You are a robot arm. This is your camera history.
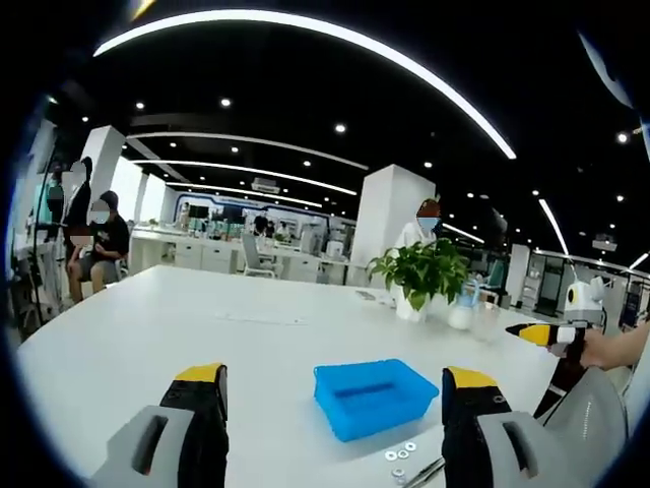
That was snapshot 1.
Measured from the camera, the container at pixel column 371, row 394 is 31.8 cm away.
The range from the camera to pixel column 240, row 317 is 54.6 cm.
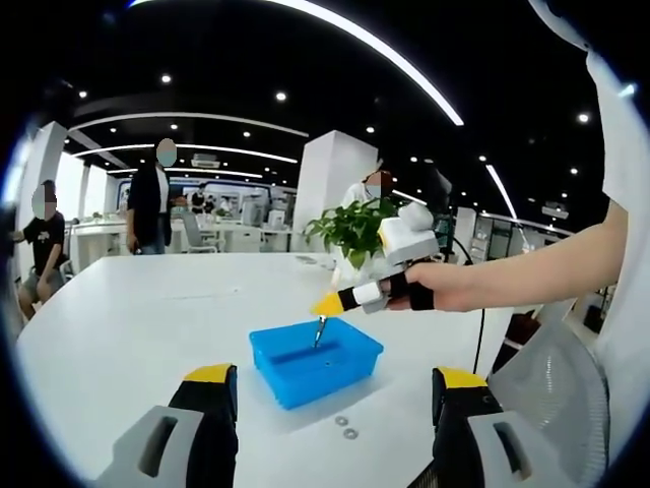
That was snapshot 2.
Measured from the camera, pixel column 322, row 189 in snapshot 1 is 497.7 cm away.
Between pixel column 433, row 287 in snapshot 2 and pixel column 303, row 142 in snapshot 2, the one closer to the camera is pixel column 433, row 287 in snapshot 2.
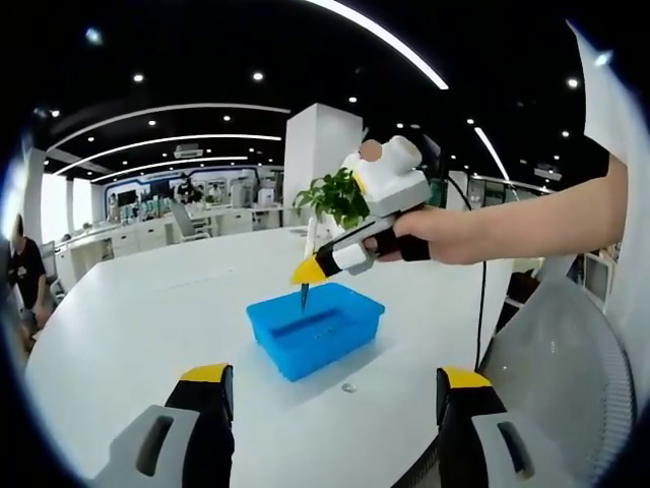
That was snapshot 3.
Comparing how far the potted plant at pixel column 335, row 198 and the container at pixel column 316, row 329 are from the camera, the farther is the potted plant.
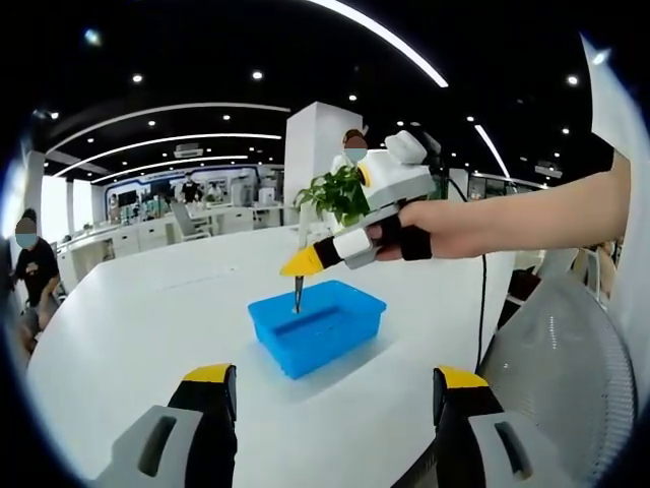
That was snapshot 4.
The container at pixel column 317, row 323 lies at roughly 33.9 cm from the camera.
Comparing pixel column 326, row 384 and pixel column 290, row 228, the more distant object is pixel column 290, row 228.
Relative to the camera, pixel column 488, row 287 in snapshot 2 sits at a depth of 20.2 cm.
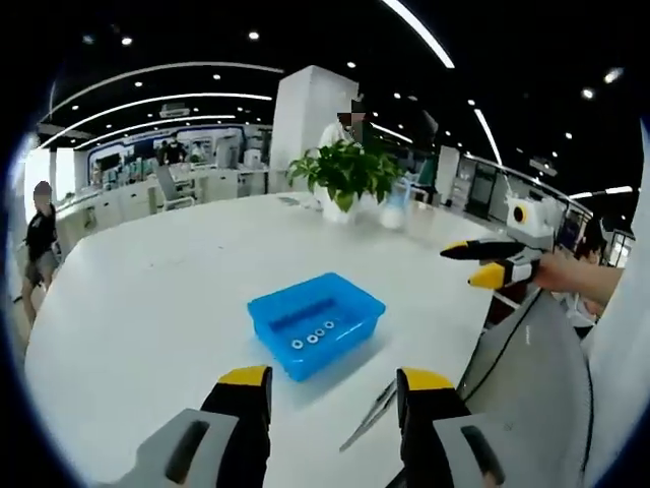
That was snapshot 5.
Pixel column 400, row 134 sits 395.4 cm from the camera.
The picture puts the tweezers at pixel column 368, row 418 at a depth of 20.2 cm.
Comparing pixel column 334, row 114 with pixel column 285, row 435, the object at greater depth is pixel column 334, row 114.
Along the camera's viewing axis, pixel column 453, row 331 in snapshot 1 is 70.2 cm out.
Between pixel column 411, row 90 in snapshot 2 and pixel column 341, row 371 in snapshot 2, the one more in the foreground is pixel column 341, row 371 in snapshot 2.
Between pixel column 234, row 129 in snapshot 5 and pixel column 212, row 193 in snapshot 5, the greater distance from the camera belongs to pixel column 234, row 129 in snapshot 5.
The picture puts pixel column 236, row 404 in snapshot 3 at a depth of 18.2 cm.
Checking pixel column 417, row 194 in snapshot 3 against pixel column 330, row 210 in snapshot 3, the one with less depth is pixel column 417, row 194 in snapshot 3.
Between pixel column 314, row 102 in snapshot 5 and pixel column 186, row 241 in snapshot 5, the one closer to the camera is pixel column 186, row 241 in snapshot 5.
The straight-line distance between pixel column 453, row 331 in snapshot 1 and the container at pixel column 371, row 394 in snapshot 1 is 54.5 cm.
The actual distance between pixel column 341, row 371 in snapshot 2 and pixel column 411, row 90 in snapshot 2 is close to 274.6 cm.
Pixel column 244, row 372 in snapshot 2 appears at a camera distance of 26.7 cm.
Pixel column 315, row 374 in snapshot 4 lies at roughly 24.0 cm from the camera.
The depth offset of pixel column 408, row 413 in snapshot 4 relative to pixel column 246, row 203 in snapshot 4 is -282.1 cm.
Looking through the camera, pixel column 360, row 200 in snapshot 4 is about 70.4 cm away.
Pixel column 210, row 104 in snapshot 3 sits 228.2 cm from the camera.
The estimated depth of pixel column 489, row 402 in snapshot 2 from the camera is 5.9 cm.
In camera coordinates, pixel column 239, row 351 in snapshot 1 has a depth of 38.1 cm.
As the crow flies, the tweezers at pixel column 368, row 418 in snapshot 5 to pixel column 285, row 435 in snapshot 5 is 9.6 cm.
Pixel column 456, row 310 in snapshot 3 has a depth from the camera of 39.1 cm.
